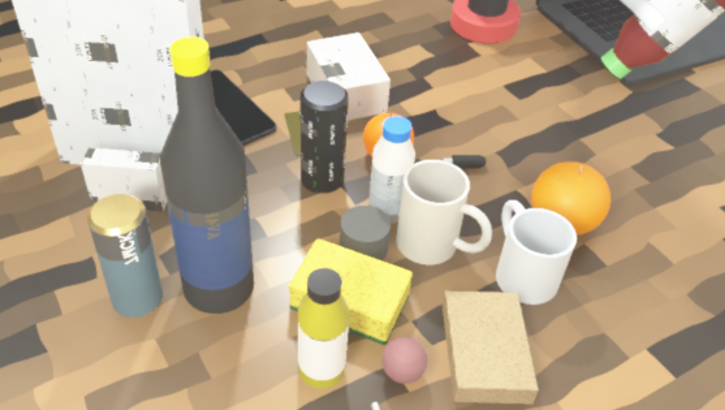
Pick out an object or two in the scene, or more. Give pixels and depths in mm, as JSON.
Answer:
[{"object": "mug", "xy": [436, 223], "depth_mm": 790}, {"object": "bottle", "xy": [206, 189], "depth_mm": 646}, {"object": "box", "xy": [125, 176], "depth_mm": 830}]

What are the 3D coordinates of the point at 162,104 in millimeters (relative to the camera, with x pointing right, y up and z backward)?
(-227, 113, -840)

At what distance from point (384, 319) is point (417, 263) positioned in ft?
0.393

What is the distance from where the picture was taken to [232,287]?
0.752 meters

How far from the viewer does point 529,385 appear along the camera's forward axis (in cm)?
71.0

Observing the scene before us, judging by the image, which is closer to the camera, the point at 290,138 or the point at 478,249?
the point at 478,249

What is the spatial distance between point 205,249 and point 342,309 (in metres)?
0.145

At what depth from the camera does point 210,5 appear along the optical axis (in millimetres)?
1185

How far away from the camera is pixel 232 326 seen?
0.765 meters

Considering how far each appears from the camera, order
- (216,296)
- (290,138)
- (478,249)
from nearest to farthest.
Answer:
(216,296) < (478,249) < (290,138)

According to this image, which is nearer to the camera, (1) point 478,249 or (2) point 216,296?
(2) point 216,296

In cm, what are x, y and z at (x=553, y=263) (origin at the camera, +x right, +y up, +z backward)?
(18.8, -5.7, -76.2)

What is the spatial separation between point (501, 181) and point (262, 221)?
11.71 inches

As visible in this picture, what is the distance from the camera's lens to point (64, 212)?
0.859 meters

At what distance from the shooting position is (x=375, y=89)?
981mm

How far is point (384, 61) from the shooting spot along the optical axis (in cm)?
110.1

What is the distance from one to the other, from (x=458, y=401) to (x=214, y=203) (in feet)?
0.965

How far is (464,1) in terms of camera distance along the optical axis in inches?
45.68
